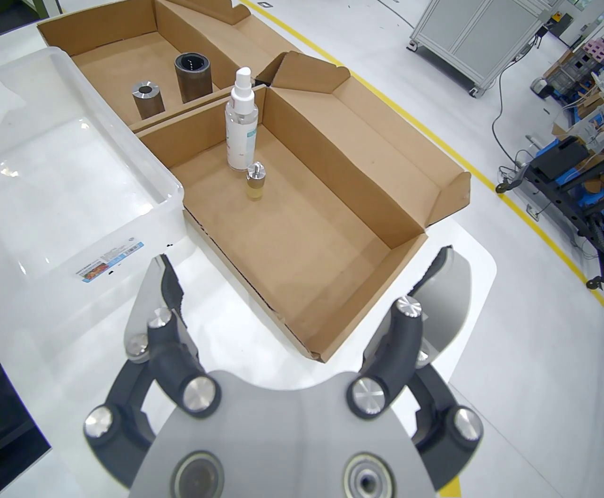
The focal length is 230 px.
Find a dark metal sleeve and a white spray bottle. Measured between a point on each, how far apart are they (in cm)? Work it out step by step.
Dark metal sleeve: at (193, 76), depth ≈ 32.6 cm
White spray bottle: at (240, 128), depth ≈ 28.2 cm
Gap across the image ≈ 13.4 cm
Depth gap = 32.6 - 28.2 = 4.4 cm
Distance = √(gap across the image² + depth gap²) = √(13.4² + 4.4²) = 14.1 cm
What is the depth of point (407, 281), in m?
0.355
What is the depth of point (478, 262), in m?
0.401
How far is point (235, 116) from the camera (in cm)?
27.0
